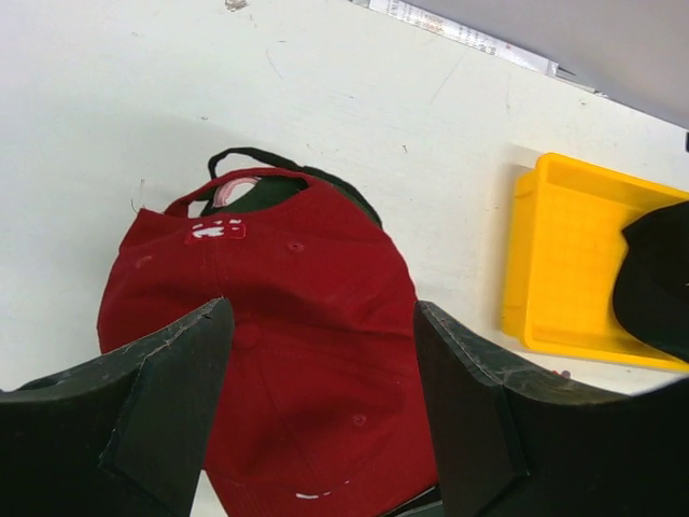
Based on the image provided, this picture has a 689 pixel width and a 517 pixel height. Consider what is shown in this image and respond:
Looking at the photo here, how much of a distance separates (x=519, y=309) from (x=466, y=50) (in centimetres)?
36.0

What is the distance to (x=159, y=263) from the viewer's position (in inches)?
8.70

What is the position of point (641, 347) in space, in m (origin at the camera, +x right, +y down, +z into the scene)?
(0.441, 0.123, 0.604)

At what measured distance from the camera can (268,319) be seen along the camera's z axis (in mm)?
232

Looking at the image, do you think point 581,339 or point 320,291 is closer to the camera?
point 320,291

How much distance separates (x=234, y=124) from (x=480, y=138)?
326mm

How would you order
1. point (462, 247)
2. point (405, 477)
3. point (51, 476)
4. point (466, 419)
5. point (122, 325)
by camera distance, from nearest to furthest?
point (51, 476)
point (466, 419)
point (122, 325)
point (405, 477)
point (462, 247)

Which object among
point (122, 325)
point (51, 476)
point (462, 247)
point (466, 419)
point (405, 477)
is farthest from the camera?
point (462, 247)

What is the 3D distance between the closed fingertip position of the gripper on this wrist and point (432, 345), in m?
0.044

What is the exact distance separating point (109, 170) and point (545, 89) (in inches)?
23.26

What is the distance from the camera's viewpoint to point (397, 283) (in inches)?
9.88

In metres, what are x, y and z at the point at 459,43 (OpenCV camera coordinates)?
(0.170, -0.302, 0.579)

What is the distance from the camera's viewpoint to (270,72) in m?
0.505

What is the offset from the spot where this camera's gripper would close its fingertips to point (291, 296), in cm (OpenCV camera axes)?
(-1.9, 0.1, 7.5)

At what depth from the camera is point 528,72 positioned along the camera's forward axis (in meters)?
0.605

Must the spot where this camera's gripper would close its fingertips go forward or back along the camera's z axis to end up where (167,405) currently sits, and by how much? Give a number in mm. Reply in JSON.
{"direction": "back", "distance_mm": 54}

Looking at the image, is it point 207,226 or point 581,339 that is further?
point 581,339

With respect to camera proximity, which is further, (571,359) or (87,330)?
(571,359)

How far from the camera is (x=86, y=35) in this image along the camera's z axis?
1.493ft

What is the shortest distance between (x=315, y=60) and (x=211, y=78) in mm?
129

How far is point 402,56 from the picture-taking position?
0.553 metres

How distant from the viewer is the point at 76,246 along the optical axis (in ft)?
1.431

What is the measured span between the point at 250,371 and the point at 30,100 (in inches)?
16.19

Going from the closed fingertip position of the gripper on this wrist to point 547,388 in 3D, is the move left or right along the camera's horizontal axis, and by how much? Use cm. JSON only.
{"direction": "right", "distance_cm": 4.2}

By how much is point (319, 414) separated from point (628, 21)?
2.037ft

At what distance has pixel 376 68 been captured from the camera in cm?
54.2

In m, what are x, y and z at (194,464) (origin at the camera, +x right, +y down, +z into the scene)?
(-0.038, 0.055, 0.113)
